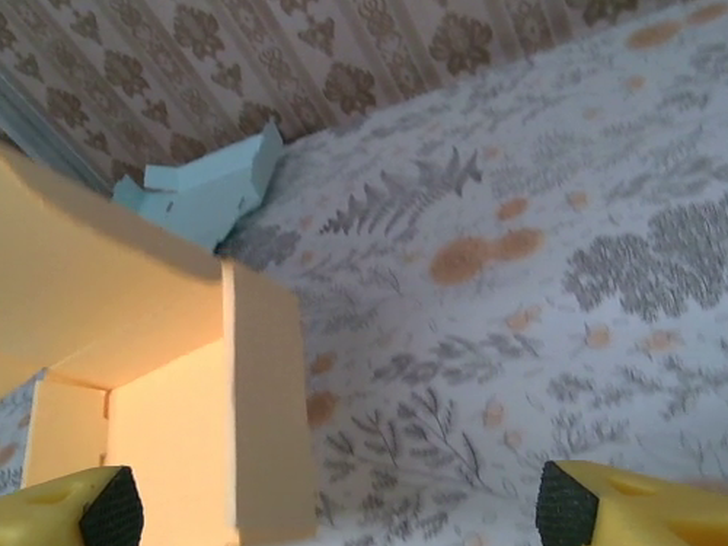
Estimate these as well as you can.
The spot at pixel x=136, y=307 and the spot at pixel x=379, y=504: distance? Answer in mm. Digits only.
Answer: 165
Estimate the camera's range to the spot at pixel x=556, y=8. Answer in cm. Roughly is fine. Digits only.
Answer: 56
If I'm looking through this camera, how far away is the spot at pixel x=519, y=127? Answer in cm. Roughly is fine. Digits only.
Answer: 49
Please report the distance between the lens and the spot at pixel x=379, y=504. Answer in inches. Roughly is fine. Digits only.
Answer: 12
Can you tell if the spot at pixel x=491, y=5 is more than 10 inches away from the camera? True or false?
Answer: true
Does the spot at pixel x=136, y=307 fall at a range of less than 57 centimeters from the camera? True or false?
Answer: true
